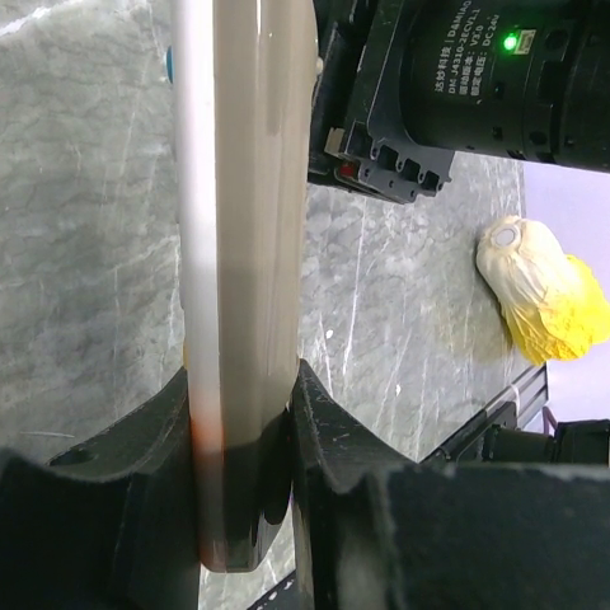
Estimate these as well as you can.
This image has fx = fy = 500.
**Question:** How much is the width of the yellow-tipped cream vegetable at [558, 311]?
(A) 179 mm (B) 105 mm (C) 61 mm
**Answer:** B

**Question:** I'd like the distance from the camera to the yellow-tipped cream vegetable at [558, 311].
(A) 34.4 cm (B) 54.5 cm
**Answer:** B

